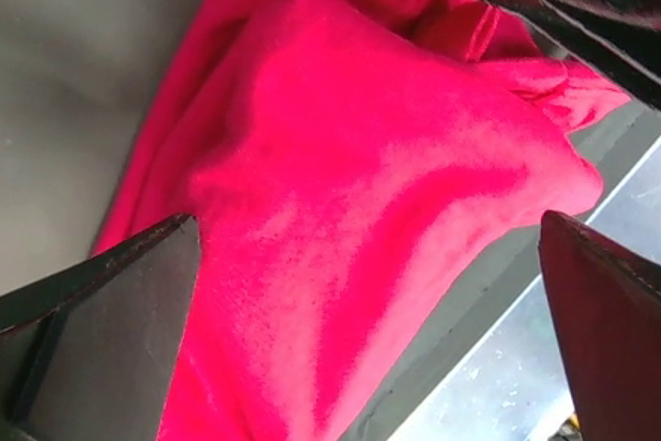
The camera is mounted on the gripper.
Sideways adjustment for the red cloth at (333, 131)? -> Left 9 mm.
